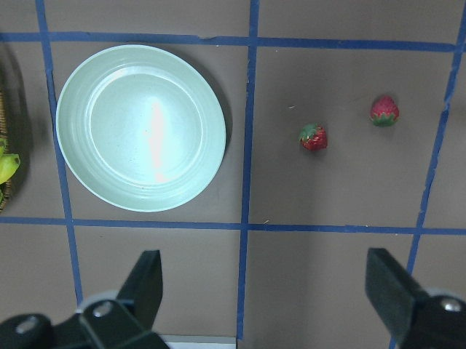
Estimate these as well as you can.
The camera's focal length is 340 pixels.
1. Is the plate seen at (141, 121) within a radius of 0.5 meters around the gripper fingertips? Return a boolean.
True
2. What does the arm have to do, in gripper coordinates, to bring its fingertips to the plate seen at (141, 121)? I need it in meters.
Left by 0.136 meters, then up by 0.047 meters, then forward by 0.269 meters.
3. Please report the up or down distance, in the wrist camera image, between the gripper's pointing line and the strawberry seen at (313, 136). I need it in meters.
Up by 0.031 meters.
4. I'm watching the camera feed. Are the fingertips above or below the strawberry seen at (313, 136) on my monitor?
Below.
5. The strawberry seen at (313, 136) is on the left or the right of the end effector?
Right.
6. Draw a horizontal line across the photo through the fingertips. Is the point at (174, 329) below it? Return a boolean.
True.
